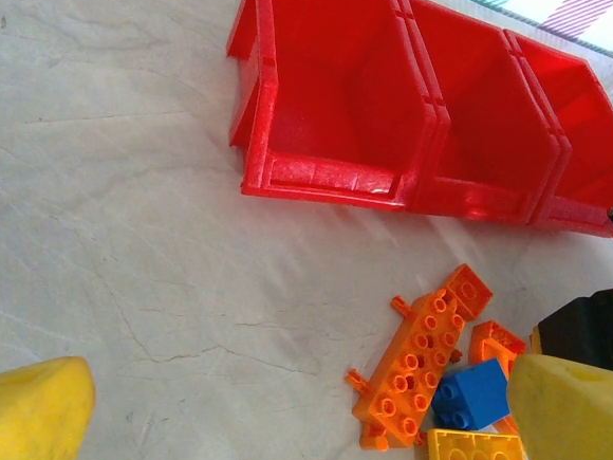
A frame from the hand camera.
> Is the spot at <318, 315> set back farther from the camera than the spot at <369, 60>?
No.
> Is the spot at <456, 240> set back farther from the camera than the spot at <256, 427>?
Yes.
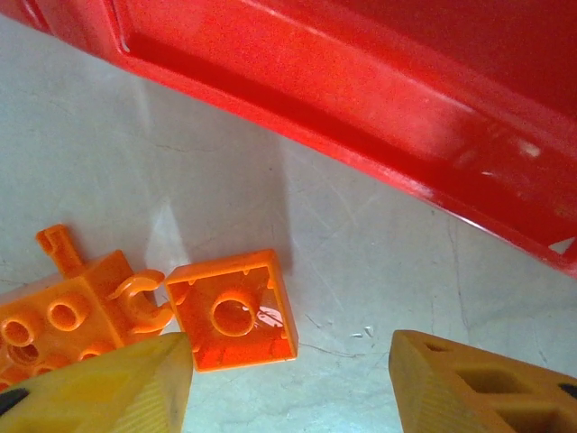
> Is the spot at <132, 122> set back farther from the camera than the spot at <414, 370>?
Yes.
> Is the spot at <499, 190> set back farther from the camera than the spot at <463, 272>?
No.
